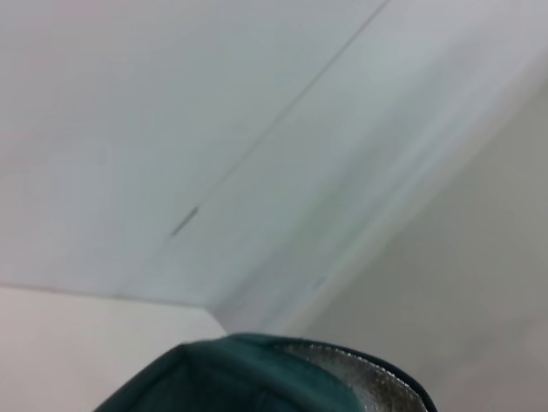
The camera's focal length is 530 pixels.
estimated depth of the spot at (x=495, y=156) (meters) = 1.470
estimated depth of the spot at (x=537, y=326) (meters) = 1.406
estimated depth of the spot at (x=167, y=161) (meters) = 0.494
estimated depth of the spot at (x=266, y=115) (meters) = 0.555
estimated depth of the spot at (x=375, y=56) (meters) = 0.630
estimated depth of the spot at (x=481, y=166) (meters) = 1.474
